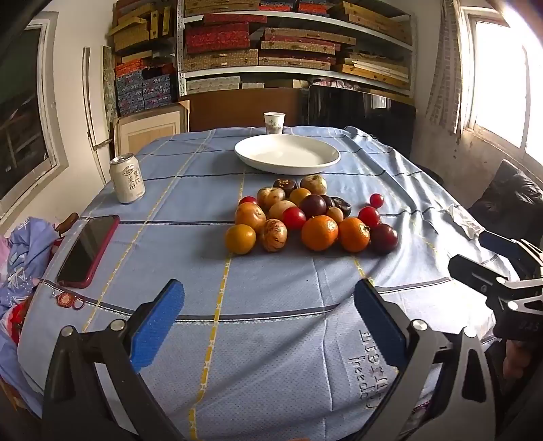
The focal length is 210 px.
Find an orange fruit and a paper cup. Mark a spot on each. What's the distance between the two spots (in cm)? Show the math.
Orange fruit: pixel (319, 231), depth ≈ 24.2 cm
Paper cup: pixel (274, 120), depth ≈ 63.7 cm
Gap across the image ≈ 35.7 cm
Depth gap = 63.7 − 24.2 = 39.5 cm
Total distance = √(gap across the image² + depth gap²) = √(35.7² + 39.5²) = 53.2 cm
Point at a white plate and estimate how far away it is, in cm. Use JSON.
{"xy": [274, 153], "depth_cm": 52.9}
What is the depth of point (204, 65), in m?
1.104
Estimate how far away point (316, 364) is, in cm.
13.5
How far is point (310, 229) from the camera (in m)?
0.248
